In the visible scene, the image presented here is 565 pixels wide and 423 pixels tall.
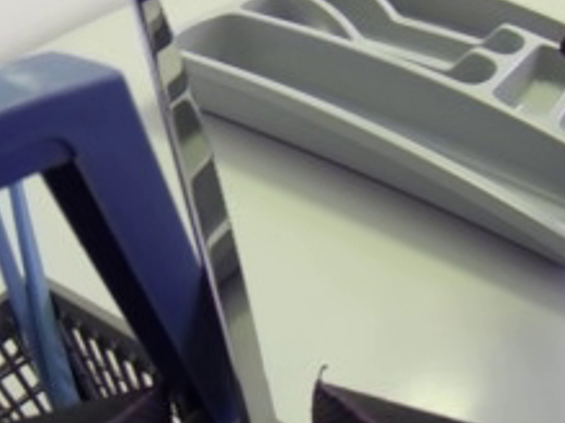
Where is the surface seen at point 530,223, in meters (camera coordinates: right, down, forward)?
(0.134, 0.005, 0.296)

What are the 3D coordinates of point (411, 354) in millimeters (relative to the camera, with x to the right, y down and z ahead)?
(64, 70, 277)

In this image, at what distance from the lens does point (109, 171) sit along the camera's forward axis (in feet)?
0.230

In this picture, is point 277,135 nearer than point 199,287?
No

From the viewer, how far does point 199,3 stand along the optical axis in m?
0.665

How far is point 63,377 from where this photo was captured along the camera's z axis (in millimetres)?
164

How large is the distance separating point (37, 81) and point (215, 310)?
0.172ft

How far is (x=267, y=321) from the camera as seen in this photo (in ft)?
0.983

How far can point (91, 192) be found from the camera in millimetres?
70

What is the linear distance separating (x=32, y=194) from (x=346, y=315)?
9.66 inches

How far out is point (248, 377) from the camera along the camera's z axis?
0.101 m

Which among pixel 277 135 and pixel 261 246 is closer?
pixel 261 246

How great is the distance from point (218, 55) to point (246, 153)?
0.118 meters

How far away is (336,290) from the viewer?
31.2cm

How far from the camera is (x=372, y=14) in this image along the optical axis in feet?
1.763

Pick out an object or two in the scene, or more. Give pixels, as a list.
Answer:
- knife (187, 158)

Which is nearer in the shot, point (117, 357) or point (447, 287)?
point (117, 357)

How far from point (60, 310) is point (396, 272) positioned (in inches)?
7.96
